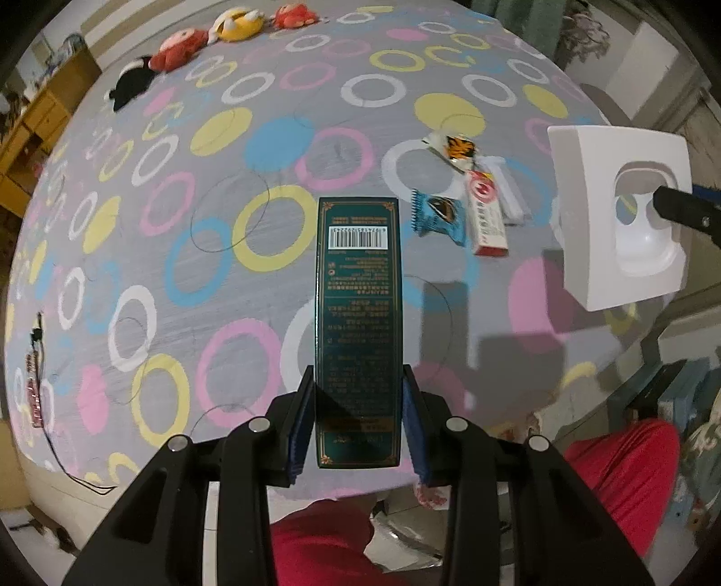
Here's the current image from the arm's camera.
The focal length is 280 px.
Is the camera closer to the surface at (187, 170) than to the surface at (392, 220)? Yes or no?
no
Can you tell me which is farther away, the surface at (467, 172) or the surface at (387, 310)?
Of the surface at (467, 172) and the surface at (387, 310), the one farther from the camera is the surface at (467, 172).
Please report the distance between the lens and the surface at (177, 285). Answer in mm.
From the viewpoint of this photo, the surface at (177, 285) is 274 mm away.
What's the z-distance of the surface at (343, 295) from the camera, in mm?
The picture puts the surface at (343, 295) at a depth of 110 mm.
What is the distance between the camera and the surface at (494, 390), in mm?
The depth at the surface at (494, 390) is 238 mm.
Give the 3D distance separating the surface at (392, 220) and the surface at (467, 172). Answer in mm.
The distance from the surface at (392, 220) to the surface at (467, 172) is 227 mm.
